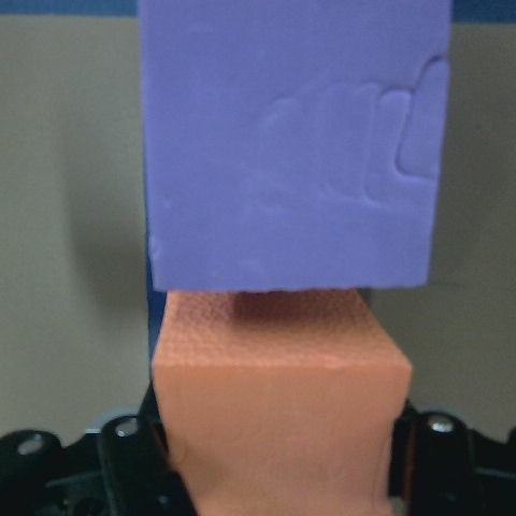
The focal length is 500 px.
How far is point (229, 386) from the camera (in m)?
0.111
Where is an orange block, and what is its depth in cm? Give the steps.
Position in the image: (282, 386)
Opposite edges: (158, 403), (403, 403)
Apparent size = 403 - 158 = 245 px
True size: about 5.4 cm
Depth = focal length * true size / apparent size = 500 * 5.4 / 245 = 11.0 cm
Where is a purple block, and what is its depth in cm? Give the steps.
Position in the image: (296, 112)
Opposite edges: (146, 145), (441, 145)
Apparent size = 441 - 146 = 295 px
True size: about 5.9 cm
Depth = focal length * true size / apparent size = 500 * 5.9 / 295 = 10.0 cm
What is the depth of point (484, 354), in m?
0.177
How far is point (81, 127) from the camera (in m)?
0.159
